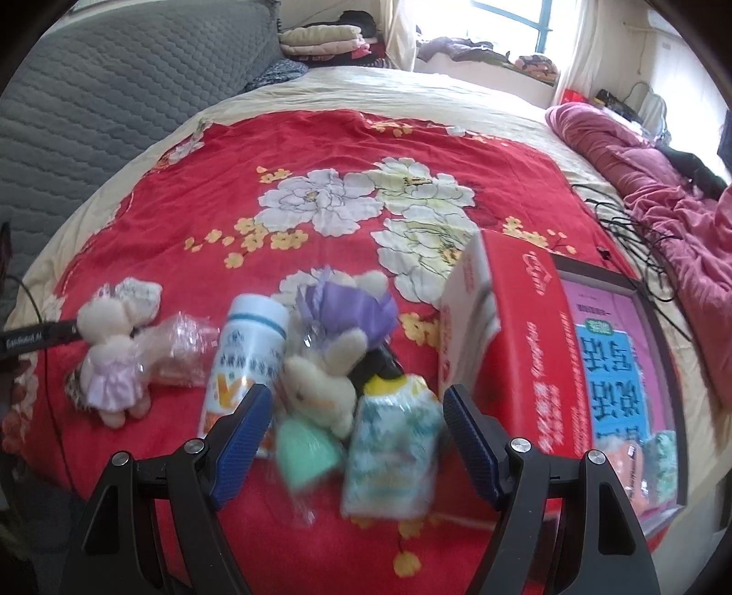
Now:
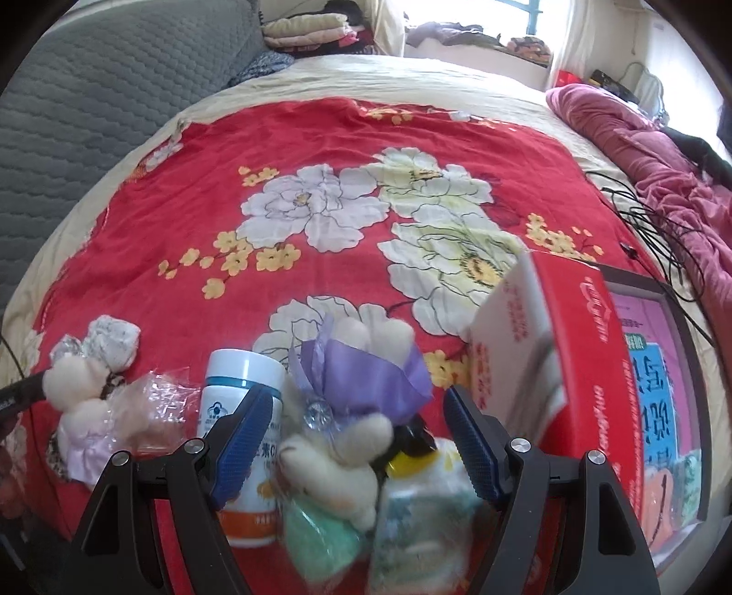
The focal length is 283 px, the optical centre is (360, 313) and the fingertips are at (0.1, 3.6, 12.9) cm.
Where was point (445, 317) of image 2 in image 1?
[421, 289]
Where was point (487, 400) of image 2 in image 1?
[448, 347]
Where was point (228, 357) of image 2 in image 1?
[246, 301]
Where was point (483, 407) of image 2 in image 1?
[445, 353]
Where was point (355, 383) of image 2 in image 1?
[343, 307]
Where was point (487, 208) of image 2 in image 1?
[468, 210]
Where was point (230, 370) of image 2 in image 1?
[247, 310]
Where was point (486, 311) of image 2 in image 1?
[450, 280]
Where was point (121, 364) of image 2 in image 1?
[145, 318]
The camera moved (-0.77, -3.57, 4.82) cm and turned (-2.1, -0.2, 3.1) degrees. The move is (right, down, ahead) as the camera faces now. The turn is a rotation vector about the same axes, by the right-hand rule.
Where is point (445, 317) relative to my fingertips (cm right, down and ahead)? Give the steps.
Match in image 1: (421, 289)
Lens distortion: small
With the camera's turn undone = (421, 289) rotated by (2.1, 0.2, -3.1) degrees = (421, 275)
Shift in y = 275 - 317 = -42 px
Pixels from centre = 275 - 313 = -38 px
Depth = (focal length * move down - pixels from centre * move ahead) / shift = (283 * (-3.57) - (-38) * 4.82) / (-42) = (-1010.31 - (-183.16)) / (-42) = -827.15 / (-42) = 19.7 cm
Right of the camera ≈ 6.1 cm
Down from the camera ≈ 0.3 cm
From the fingertips = (right, down, depth) - fingertips = (6.1, 0.3, 19.7) - (0.1, 3.6, 12.9) = (6.0, -3.3, 6.8) cm
Between the fingers? no
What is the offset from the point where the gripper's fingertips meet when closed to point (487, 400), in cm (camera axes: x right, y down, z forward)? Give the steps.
Match in image 1: (448, 347)
Lens distortion: too large to triangulate
Estimated depth ≈ 14.0 cm
Right of the camera ≈ 7.1 cm
Down from the camera ≈ 4.8 cm
From the fingertips = (right, down, depth) - fingertips = (7.1, 4.8, 14.0) - (0.1, 3.6, 12.9) = (7.0, 1.2, 1.1) cm
Between the fingers? no
